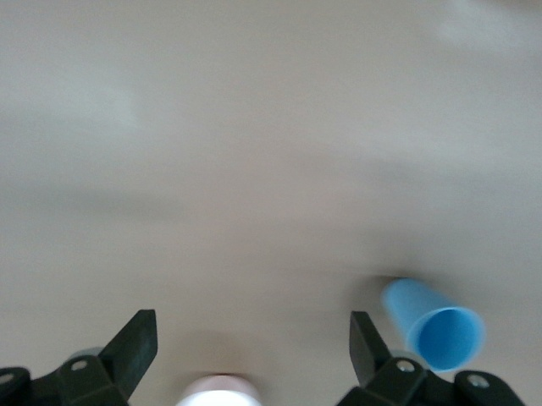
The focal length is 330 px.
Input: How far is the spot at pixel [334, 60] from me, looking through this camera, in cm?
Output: about 38.7 centimeters
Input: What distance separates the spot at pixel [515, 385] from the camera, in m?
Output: about 0.497 meters
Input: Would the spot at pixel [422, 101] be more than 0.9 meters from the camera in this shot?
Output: no
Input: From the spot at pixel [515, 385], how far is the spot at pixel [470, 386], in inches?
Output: about 21.9 inches
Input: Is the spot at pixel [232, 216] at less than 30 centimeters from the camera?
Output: no
